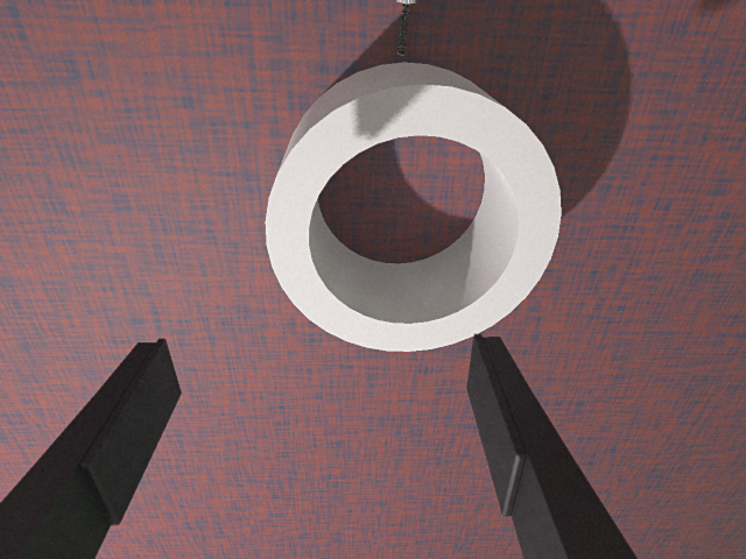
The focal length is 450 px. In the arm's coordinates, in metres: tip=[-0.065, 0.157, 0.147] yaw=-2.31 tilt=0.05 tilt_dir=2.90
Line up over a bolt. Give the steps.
Bolt: at (403, 25)
Where the gripper would land: (335, 185)
Gap right in the picture ~ 0.028 m
Gap up in the picture ~ 0.063 m
Picture right, in the arm's axes = (cos(yaw), sin(yaw)) = (cos(-2.31), sin(-2.31)) = (-0.674, -0.739)
Picture up, in the arm's axes = (-sin(yaw), cos(yaw)) = (0.739, -0.674)
Move = gap right * picture right + gap up * picture up = 0.028 * (-0.674, -0.739) + 0.063 * (0.739, -0.674) = (0.028, -0.063) m
Goal = tip + move = (-0.065, 0.157) + (0.028, -0.063) = (-0.037, 0.094) m
Length of the move = sqrt(0.028**2 + (-0.063)**2) = 0.069 m
Lined up before moving (within 0.02 m)? 0.069 >= 0.02, so no
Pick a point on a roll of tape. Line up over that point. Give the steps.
Roll of tape: at (444, 278)
Where the gripper would land: (335, 185)
Gap right in the picture ~ 0.048 m
Gap up in the picture ~ -0.036 m
Picture right, in the arm's axes = (cos(yaw), sin(yaw)) = (cos(-2.31), sin(-2.31)) = (-0.674, -0.739)
Picture up, in the arm's axes = (-sin(yaw), cos(yaw)) = (0.739, -0.674)
Move = gap right * picture right + gap up * picture up = 0.048 * (-0.674, -0.739) + (-0.036) * (0.739, -0.674) = (-0.059, -0.011) m
Goal = tip + move = (-0.065, 0.157) + (-0.059, -0.011) = (-0.124, 0.146) m
Length of the move = sqrt((-0.059)**2 + (-0.011)**2) = 0.060 m
Lined up before moving (within 0.02 m)? 0.060 >= 0.02, so no
